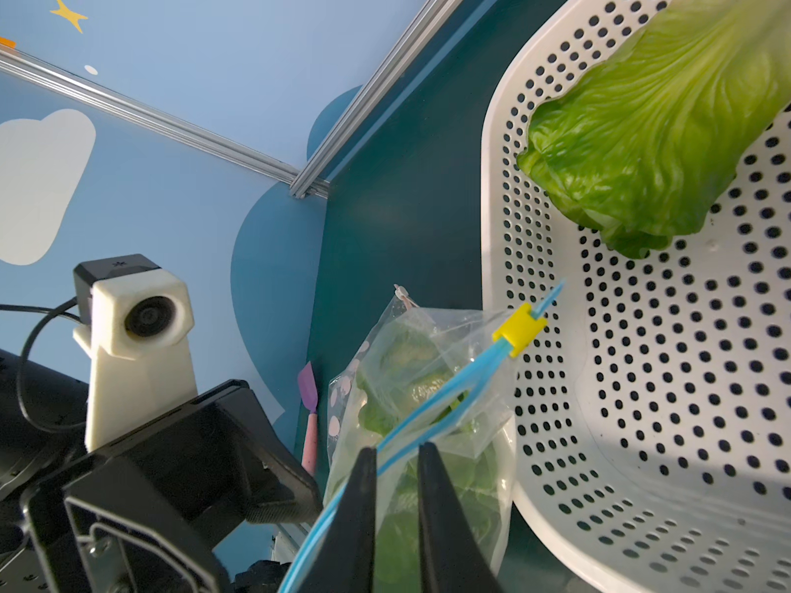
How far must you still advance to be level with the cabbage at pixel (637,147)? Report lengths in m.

0.13 m

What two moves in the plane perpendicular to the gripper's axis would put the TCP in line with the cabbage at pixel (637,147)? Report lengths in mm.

132 mm to the right, then 67 mm up

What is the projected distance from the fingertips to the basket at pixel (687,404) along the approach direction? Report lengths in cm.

10 cm

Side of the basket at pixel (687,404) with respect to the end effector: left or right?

Right

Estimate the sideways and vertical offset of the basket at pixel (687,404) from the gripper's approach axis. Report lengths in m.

0.19 m to the right, then 0.08 m down

